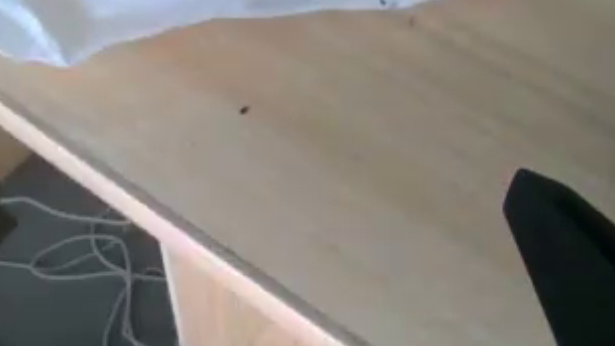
> What depth would a depth sensor at the camera report for the surface at 163,336? Answer in a sentence.
Its depth is about 121.8 cm.
> Which is farther away in this picture, the surface at 49,218 or the surface at 509,302? Answer in a sentence.
The surface at 49,218 is deeper.
> Does the surface at 366,296 appear deeper in the image than the surface at 519,11? True or false?
false
> Give me the range from the camera to the surface at 571,87. Answer in a sentence.
I'd say 27.3 cm.
> For this image, determine the depth of the surface at 549,73. Tell me briefly.
Estimated at 27.6 cm.
